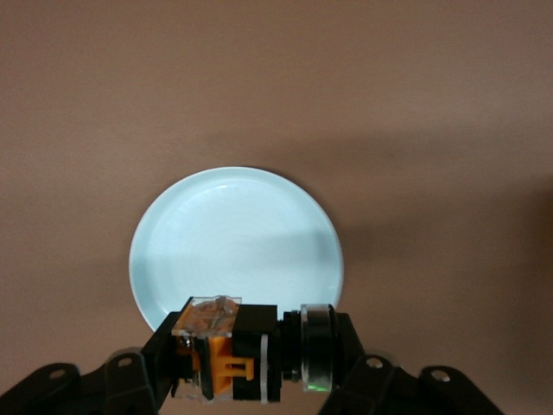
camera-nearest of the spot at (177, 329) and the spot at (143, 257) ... the spot at (177, 329)
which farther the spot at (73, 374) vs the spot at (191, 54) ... the spot at (191, 54)
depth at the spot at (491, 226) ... 12.3 inches
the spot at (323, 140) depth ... 11.6 inches
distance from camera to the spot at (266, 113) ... 11.4 inches
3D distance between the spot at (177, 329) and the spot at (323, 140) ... 8.4 inches
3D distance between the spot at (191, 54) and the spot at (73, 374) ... 10.0 inches
